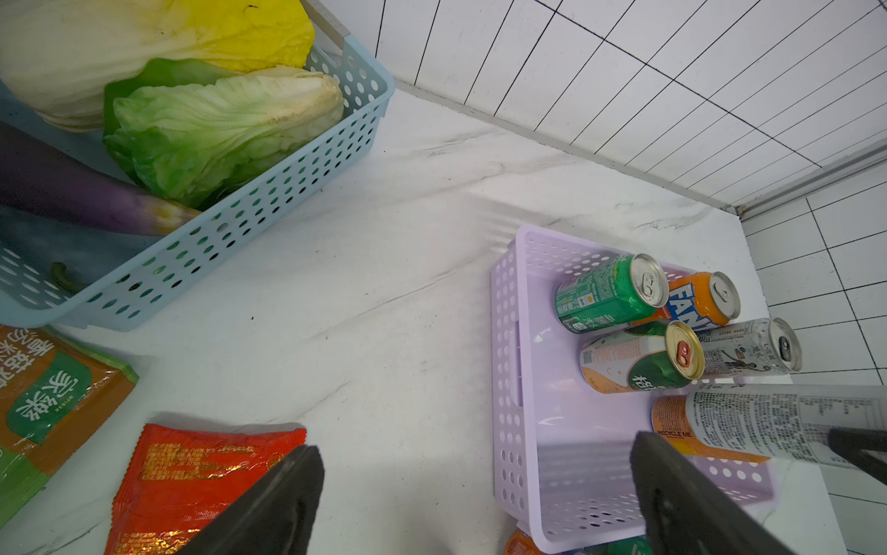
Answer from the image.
What's the forward offset of the lilac basket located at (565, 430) from the fingertips along the tool axis, in millimeters? Tell me briefly.
Answer: About 179 mm along the axis.
How far apart are the fingertips and the adjacent orange Fanta can located at (703, 297), in millimeters? Tell me briefly.
Answer: 376 mm in a straight line.
How far laterally do the gripper fingers have to travel to be aligned with the lilac basket, in millimeters? Answer in a sentence.
Answer: My estimate is 120 mm to the right.
What's the distance to the green can located at (614, 295) from the camera position, in millimeters? Tell me briefly.
Answer: 310 mm or so.
How far sideways must you move the gripper to be aligned with the green can located at (614, 295), in millimeters? Tell me briefly.
Answer: 155 mm to the right, more or less.
